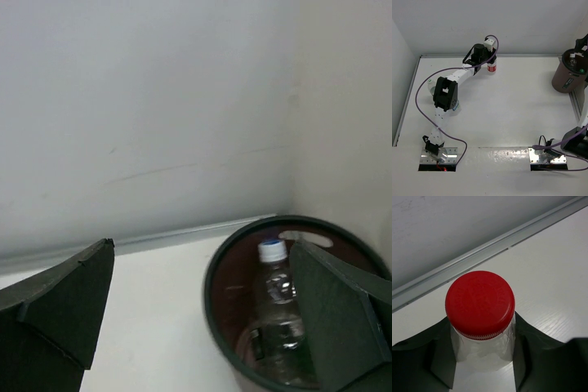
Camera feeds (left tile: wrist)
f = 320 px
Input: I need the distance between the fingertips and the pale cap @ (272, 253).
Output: About 253 millimetres.
